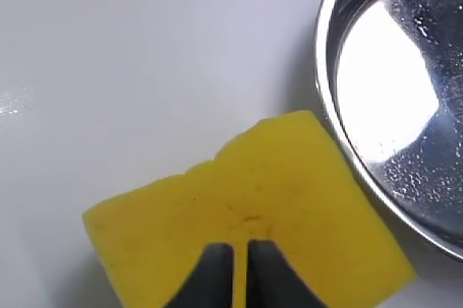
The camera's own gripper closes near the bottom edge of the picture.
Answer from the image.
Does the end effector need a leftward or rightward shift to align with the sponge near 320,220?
right

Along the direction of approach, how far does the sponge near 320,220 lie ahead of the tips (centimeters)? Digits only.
11

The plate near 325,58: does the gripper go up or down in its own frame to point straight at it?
up

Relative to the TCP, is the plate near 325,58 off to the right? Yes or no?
Yes

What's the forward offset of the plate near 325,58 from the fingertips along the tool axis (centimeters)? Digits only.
19

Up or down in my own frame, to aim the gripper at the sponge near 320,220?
down

